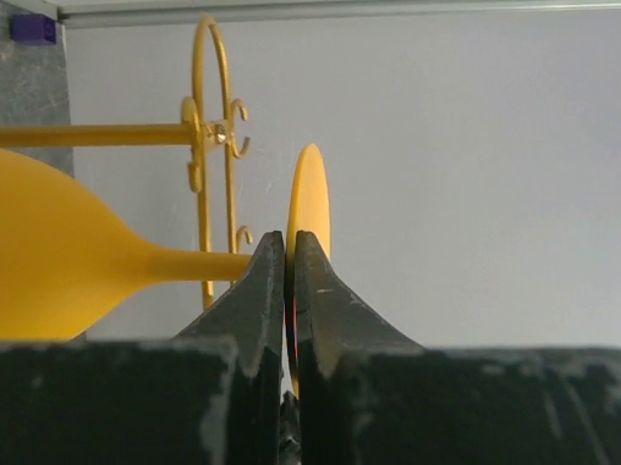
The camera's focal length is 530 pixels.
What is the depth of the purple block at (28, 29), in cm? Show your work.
Physical size ~ 5.3 cm
Edge pixels: (10, 29), (56, 29)
Size in pixels = 56 - 10 = 46 px
Depth = focal length * physical size / size in pixels = 530 * 5.3 / 46 = 61.1 cm
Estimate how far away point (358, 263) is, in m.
0.825
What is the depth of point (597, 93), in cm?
78.4
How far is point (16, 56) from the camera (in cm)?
64.3
